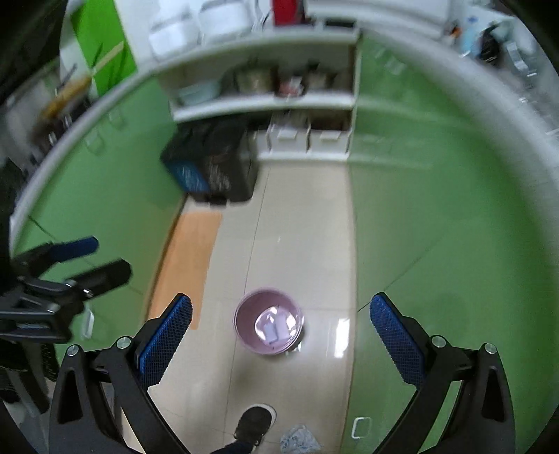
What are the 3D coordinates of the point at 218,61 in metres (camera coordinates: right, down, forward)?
(-0.350, -0.983, 0.862)

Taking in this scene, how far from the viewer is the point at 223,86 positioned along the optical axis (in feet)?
3.12

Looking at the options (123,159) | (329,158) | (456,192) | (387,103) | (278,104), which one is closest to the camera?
(456,192)

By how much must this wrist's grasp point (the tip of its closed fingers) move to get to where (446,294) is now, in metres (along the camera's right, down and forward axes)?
(0.198, 0.033, 0.067)

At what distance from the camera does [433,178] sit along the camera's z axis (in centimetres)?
23.5

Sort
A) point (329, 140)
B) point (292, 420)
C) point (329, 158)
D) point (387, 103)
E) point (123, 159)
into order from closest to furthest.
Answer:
1. point (387, 103)
2. point (292, 420)
3. point (123, 159)
4. point (329, 140)
5. point (329, 158)

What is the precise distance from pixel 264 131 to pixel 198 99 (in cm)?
40.6

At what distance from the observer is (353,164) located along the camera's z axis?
0.98 metres

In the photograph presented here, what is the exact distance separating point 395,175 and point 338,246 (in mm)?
556

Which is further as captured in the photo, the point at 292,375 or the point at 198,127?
the point at 198,127

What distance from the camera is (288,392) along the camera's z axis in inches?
25.43

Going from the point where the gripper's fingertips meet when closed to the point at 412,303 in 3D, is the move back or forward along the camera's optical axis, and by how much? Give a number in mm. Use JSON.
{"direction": "forward", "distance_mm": 168}

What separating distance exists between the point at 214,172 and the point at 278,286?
57.4cm

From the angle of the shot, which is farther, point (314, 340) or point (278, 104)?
point (278, 104)

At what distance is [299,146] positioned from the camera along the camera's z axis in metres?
1.08

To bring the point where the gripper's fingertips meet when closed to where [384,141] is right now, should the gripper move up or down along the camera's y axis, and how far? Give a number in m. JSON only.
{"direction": "up", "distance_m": 0.276}

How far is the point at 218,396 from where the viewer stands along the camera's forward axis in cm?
65.4

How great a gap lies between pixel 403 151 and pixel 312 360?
2.395ft

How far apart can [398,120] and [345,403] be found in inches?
35.00

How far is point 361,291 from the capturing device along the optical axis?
2.341 feet

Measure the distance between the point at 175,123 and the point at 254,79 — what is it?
48.3 centimetres

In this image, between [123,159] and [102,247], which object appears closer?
[102,247]

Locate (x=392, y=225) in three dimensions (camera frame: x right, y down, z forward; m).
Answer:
(0.245, -0.026, 0.427)

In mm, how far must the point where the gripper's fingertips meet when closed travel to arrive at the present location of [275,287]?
758

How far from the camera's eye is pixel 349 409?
0.56m

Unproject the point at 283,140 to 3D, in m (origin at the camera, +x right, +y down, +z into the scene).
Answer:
(0.009, -0.512, 1.053)

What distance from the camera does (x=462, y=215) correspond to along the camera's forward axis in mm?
171
